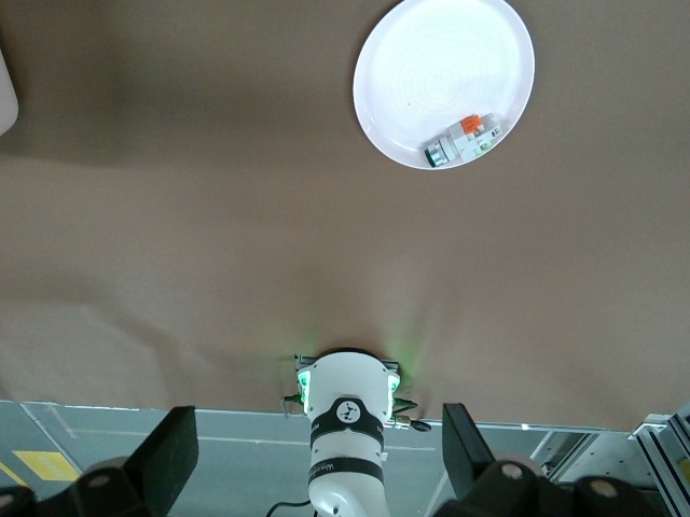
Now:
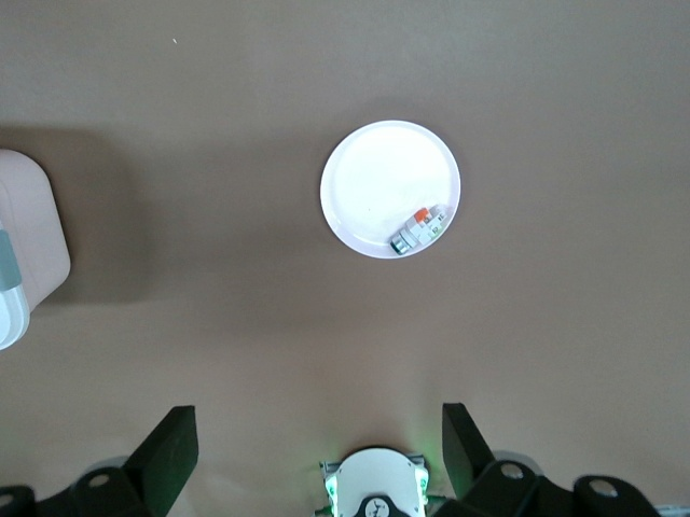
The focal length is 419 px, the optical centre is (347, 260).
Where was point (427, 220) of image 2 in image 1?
[478, 132]
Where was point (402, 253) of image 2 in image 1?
[436, 166]
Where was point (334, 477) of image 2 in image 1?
[308, 371]
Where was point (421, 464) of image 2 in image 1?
[394, 370]
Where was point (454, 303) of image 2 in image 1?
[474, 228]
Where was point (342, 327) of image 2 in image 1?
[345, 233]
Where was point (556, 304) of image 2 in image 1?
[580, 247]
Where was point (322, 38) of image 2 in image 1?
out of view
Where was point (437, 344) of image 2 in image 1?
[443, 266]
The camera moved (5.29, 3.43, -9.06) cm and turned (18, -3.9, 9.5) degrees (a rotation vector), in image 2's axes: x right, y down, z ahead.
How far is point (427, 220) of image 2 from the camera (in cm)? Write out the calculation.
Match in image 1: (478, 132)
Lens distortion: small
With the camera's turn undone = (478, 132) rotated by (-18, 3.9, -9.5) degrees = (491, 244)
Disparity in x = 491 - 427 = 64 px
Pixels from centre = 491 - 347 = 144 px
Depth = (focal length × move right - pixels from centre × move ahead) / disparity = (419 × 5.29 - 144 × (-9.06)) / 64 = (2216.51 - (-1304.64)) / 64 = 3521.15 / 64 = 55.0 cm
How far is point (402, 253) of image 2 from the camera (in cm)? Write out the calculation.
Match in image 1: (436, 166)
Lens distortion: small
With the camera's turn undone = (436, 166) rotated by (-18, 3.9, -9.5) degrees = (458, 283)
Disparity in x = 458 - 402 = 56 px
Pixels from centre = 458 - 347 = 111 px
Depth = (focal length × move right - pixels from centre × move ahead) / disparity = (419 × 5.29 - 111 × (-9.06)) / 56 = (2216.51 - (-1005.66)) / 56 = 3222.17 / 56 = 57.5 cm
